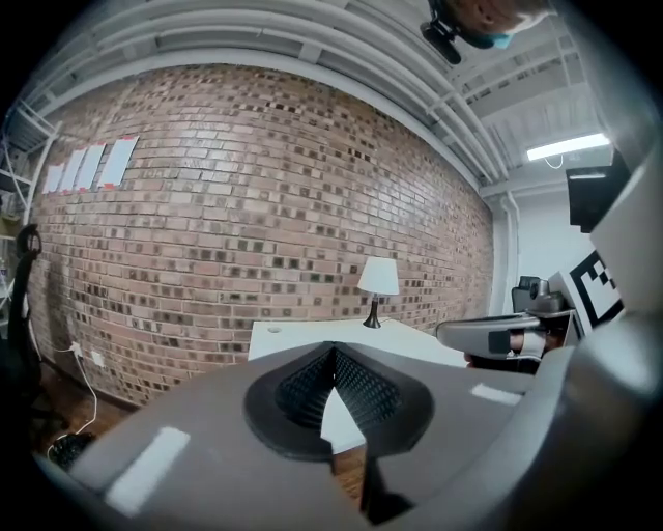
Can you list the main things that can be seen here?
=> A brick wall with papers on it, a lamp on a white table, white ceiling pipes, a ceiling light, a black-and-white marker, a dark chair and a gripper.
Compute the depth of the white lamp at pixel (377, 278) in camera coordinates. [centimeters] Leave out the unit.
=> 70.6
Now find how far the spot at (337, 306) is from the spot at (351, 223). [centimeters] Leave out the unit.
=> 45.9
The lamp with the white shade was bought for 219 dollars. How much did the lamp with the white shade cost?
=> 219 dollars
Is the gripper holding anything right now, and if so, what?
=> Nothing, it looks empty
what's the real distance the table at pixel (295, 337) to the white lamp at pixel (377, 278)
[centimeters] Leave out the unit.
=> 43.8
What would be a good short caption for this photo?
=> Fisheye view of a brick-walled room
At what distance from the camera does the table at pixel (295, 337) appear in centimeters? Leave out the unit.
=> 56.1
